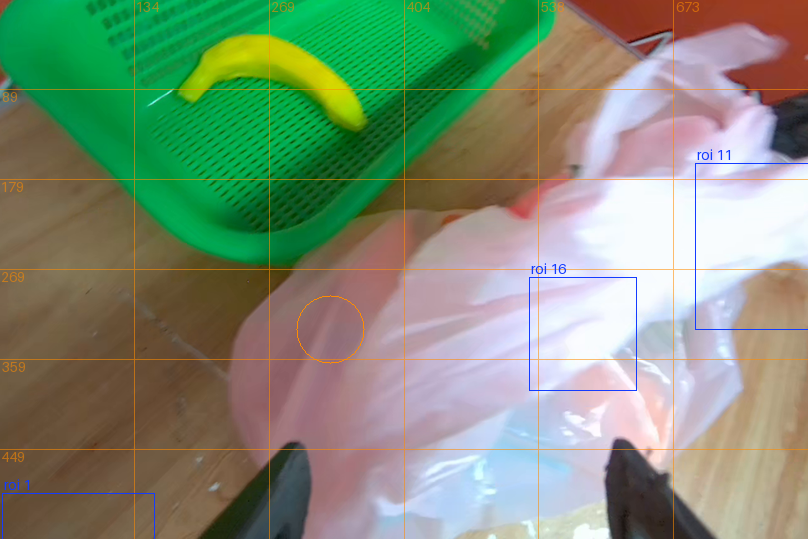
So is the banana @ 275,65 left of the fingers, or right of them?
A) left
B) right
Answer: A
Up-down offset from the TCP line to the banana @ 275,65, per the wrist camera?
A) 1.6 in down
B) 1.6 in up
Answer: B
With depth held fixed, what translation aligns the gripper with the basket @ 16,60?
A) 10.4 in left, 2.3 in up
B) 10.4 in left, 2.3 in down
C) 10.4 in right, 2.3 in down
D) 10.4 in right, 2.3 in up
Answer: A
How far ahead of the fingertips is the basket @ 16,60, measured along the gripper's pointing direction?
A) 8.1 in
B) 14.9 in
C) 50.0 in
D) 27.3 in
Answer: A
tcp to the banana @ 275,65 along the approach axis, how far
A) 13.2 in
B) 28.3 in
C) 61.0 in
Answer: A
